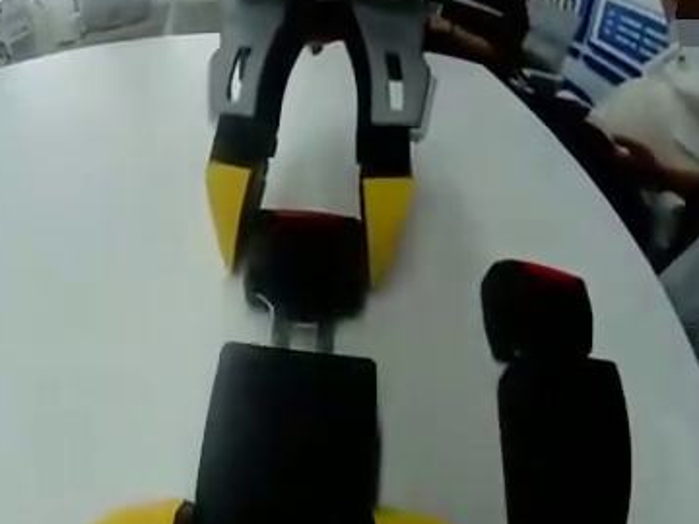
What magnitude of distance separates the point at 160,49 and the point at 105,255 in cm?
45.3

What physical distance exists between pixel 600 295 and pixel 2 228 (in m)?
0.38

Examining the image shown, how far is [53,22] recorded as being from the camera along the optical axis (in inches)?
111.82

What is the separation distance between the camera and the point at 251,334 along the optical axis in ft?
0.54

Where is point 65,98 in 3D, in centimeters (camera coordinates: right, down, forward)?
(-29.5, -19.4, 34.7)

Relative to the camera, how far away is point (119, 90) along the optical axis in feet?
1.18

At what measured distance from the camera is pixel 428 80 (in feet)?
0.55

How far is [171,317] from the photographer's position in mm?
164

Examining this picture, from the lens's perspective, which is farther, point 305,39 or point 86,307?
point 305,39

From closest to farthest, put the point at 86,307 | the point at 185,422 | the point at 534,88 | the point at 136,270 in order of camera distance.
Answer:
the point at 185,422
the point at 86,307
the point at 136,270
the point at 534,88

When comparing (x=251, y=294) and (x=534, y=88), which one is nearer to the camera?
(x=251, y=294)

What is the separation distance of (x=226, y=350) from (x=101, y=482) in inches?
2.63

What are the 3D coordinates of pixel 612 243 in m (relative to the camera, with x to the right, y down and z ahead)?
(0.208, -0.021, 0.277)

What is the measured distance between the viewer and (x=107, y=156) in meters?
0.26

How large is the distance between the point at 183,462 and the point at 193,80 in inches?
15.21

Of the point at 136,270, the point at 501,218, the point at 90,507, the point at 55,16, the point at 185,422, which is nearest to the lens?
the point at 90,507

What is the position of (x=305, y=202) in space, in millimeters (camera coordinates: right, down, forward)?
(-25, -34, 237)

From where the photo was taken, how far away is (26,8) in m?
2.61

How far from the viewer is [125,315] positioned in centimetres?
16.0

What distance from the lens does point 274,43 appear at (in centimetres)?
16.7

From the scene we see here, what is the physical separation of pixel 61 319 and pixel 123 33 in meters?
3.37

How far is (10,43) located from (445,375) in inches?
187.66
